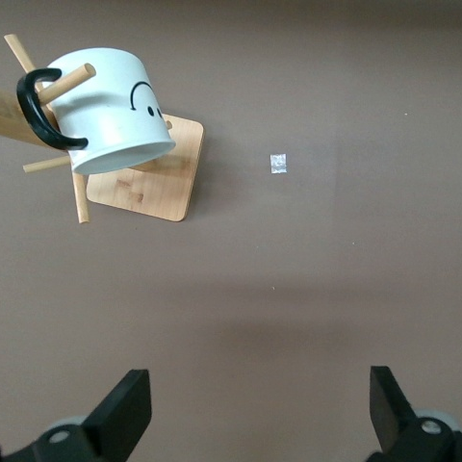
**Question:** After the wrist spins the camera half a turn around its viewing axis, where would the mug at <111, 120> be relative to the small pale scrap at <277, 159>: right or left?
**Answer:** Right.

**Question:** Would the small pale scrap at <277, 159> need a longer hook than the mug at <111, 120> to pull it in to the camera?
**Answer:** Yes.

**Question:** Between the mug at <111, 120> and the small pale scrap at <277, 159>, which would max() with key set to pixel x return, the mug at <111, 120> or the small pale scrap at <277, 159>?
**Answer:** The small pale scrap.

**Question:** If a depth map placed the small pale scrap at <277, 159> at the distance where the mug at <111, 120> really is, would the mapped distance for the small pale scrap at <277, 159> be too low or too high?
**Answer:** Too low.

